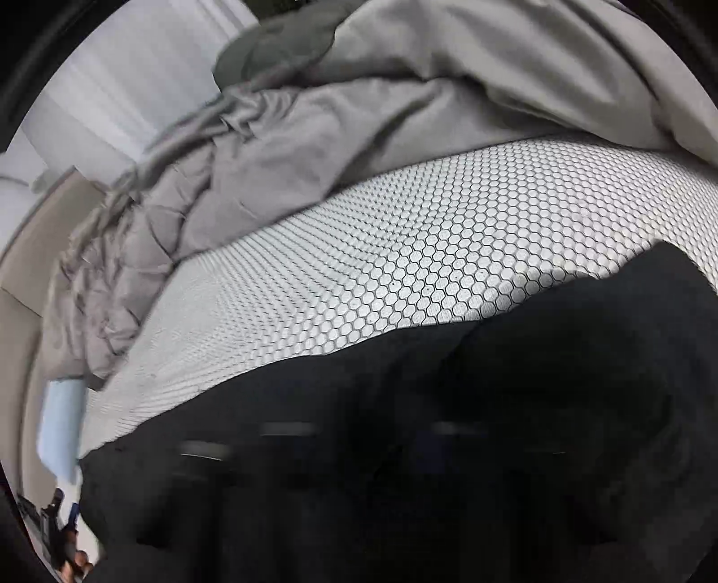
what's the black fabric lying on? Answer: the white patterned sheet
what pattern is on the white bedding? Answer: black honeycomb outlines
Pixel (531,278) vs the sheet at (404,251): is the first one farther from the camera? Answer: no
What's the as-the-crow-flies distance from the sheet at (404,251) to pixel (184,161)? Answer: approximately 15.8 in
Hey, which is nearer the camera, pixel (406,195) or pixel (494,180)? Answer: pixel (494,180)
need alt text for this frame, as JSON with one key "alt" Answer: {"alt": "Wide-angle view of a bed with rumpled grey bedding and a black cloth lying across a patterned sheet"}
